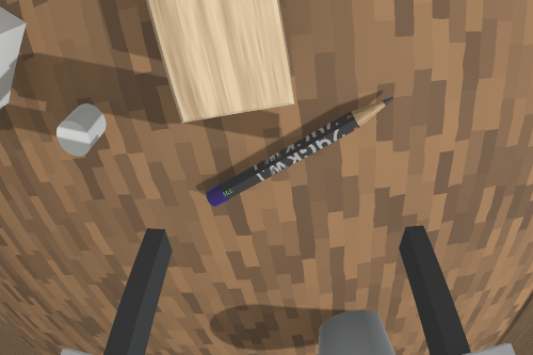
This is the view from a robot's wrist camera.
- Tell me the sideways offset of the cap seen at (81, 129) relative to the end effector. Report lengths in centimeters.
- 8.8 centimeters to the left
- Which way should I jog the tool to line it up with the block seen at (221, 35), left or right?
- Left
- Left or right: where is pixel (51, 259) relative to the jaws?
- Left
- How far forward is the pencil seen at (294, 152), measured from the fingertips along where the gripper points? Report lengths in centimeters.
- 4.8 centimeters
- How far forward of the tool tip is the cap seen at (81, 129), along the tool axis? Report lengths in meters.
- 0.037 meters
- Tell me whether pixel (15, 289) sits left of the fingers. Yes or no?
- Yes
